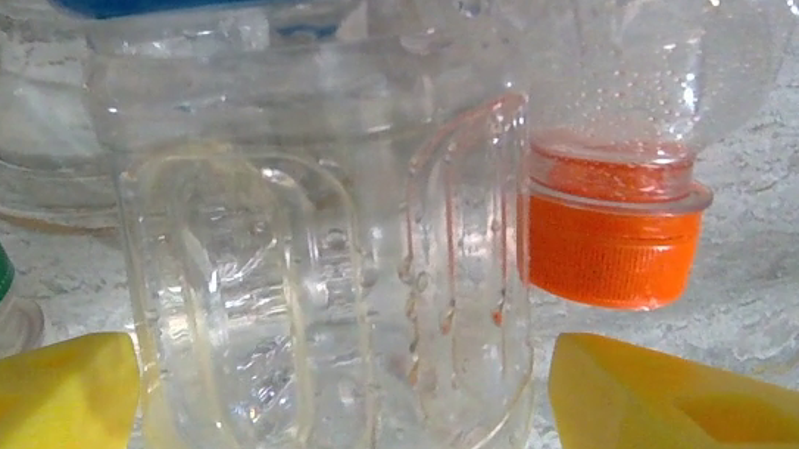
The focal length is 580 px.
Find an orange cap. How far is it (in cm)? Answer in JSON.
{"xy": [617, 250], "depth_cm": 8.8}
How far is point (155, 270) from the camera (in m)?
0.11
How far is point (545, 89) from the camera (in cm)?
9.0
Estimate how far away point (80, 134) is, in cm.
11.3
